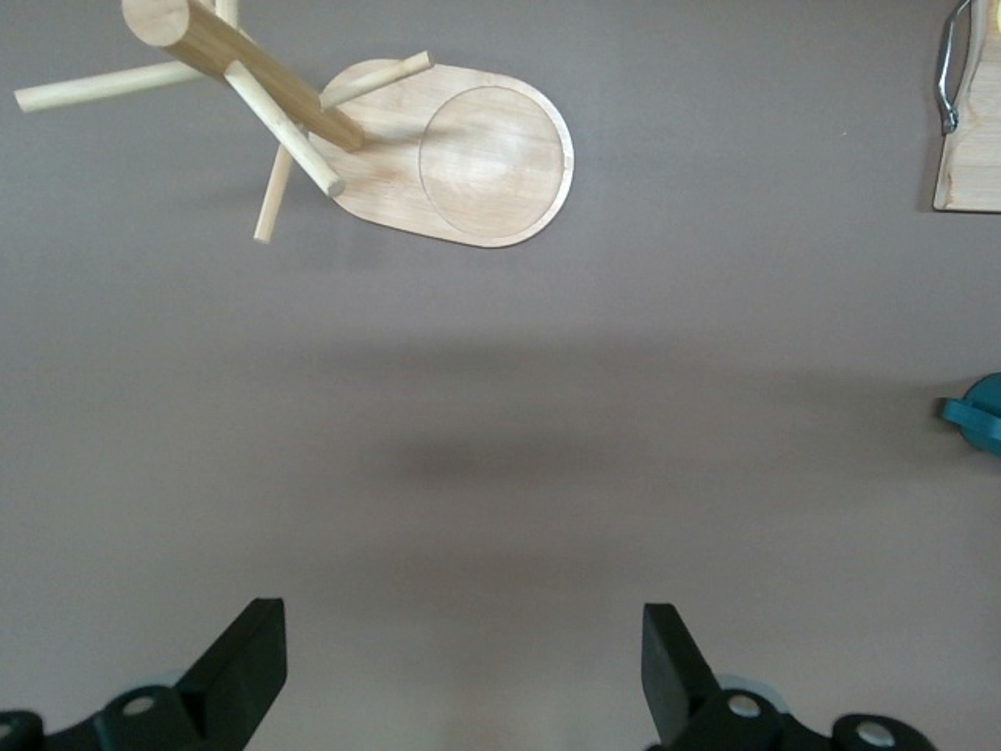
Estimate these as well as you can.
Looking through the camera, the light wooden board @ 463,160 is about 49.9cm away.
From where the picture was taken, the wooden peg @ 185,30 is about 22.1cm away.
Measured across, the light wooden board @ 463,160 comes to 17.1cm.
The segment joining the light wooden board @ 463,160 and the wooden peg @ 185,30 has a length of 29.5cm.
